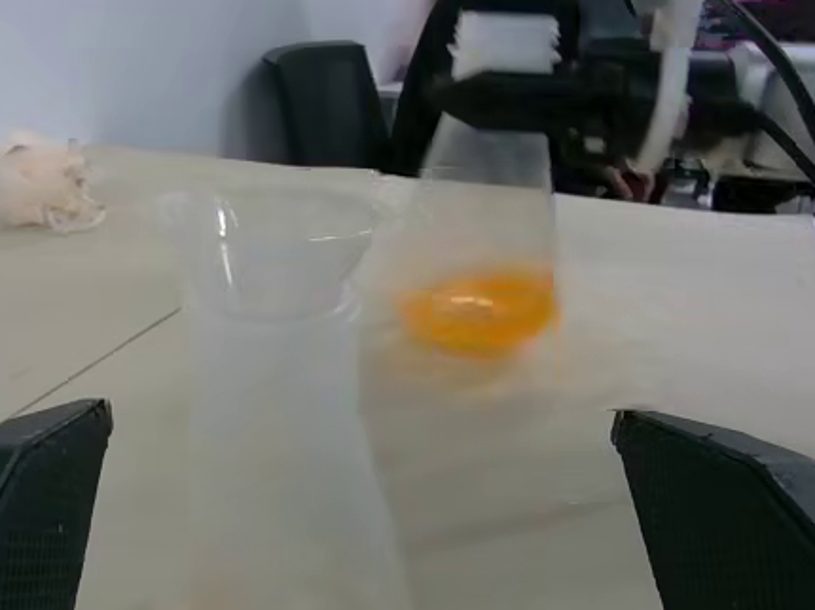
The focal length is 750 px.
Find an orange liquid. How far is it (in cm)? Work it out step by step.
Pixel: (482, 315)
Opposite edges: (410, 331), (556, 300)
Size in pixels = √((556 − 410)² + (331 − 300)²) = 149 px
Real size ≈ 8.2 cm
Depth = focal length × real size / size in pixels = 750 × 8.2 / 149 = 41.3 cm
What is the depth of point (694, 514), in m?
0.083
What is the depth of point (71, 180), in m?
0.632
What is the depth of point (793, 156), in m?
0.307
